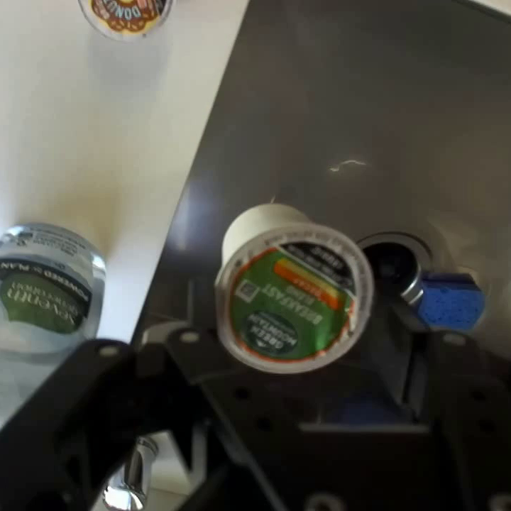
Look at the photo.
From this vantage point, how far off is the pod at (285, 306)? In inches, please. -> Approximately 6.3 inches.
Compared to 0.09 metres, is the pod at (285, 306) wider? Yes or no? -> no
